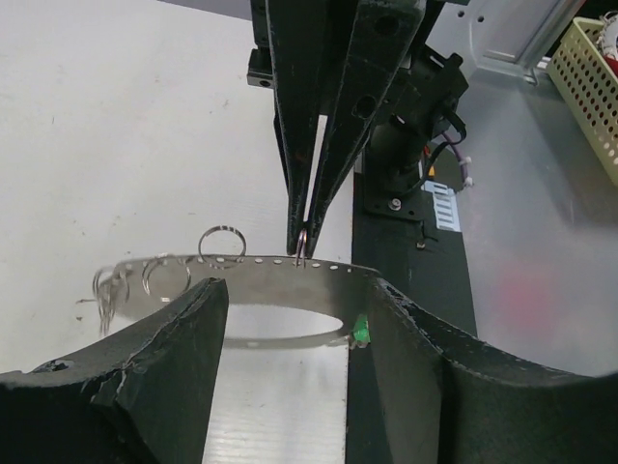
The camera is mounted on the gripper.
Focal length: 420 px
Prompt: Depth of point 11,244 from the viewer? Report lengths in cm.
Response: approximately 36.5 cm

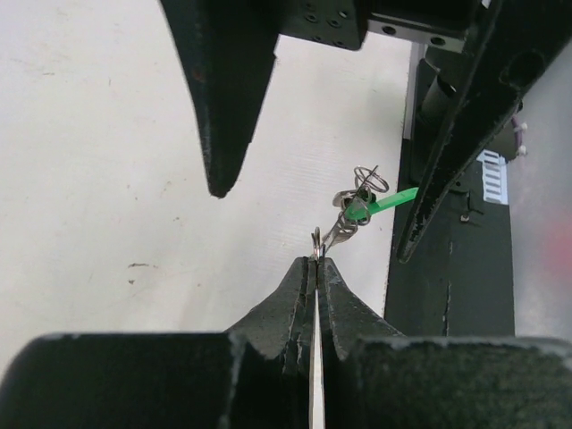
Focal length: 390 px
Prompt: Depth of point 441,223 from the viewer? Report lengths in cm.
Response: approximately 39.8 cm

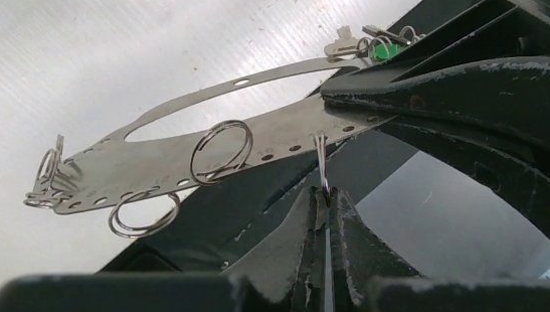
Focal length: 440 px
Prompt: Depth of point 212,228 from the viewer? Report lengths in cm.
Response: approximately 40.9 cm

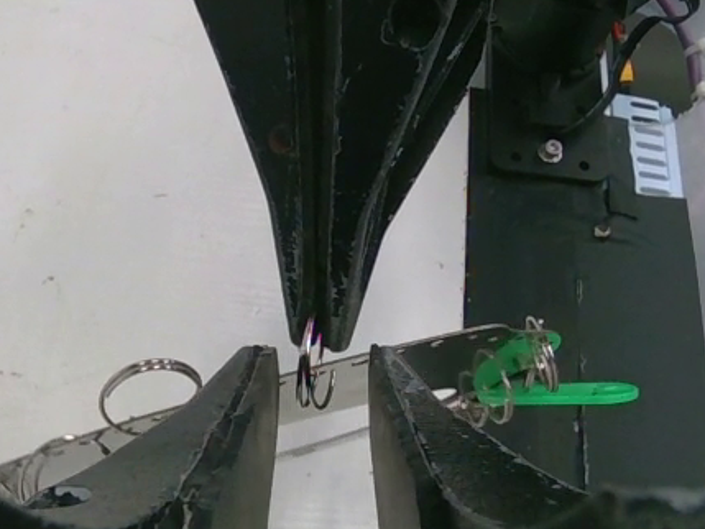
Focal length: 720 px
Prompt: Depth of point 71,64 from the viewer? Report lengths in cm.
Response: approximately 41.5 cm

